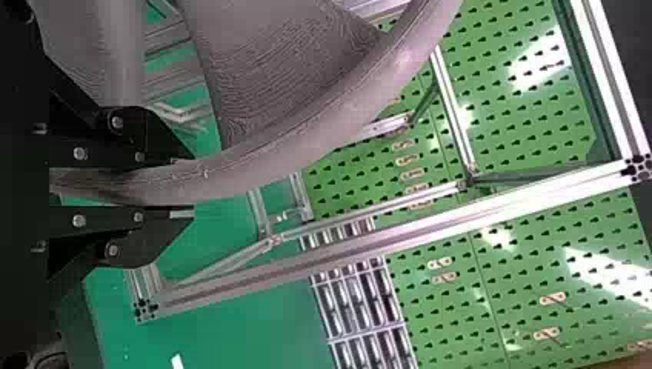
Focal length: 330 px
Out of the point at x=294, y=275 and the point at x=540, y=29, closest to the camera is the point at x=294, y=275.
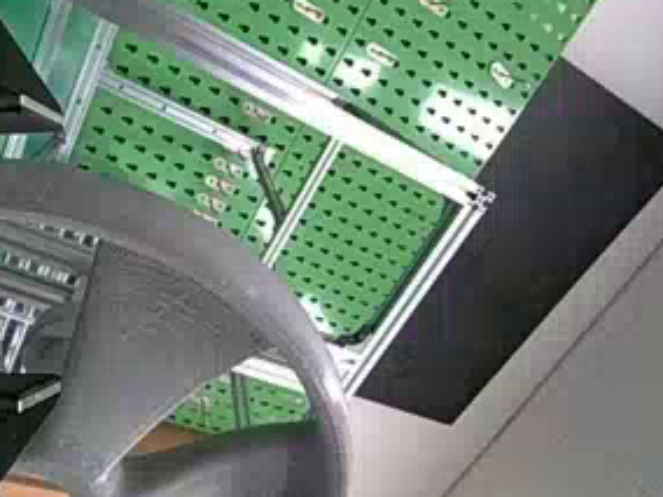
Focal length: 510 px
Out of the point at x=521, y=180 and the point at x=659, y=379, closest to the camera is the point at x=521, y=180.
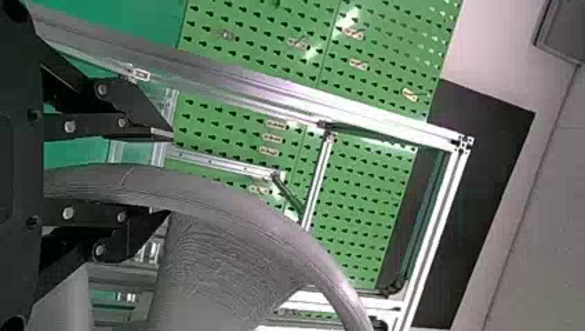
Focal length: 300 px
Out of the point at x=551, y=135 and the point at x=265, y=185, closest to the camera is the point at x=265, y=185.
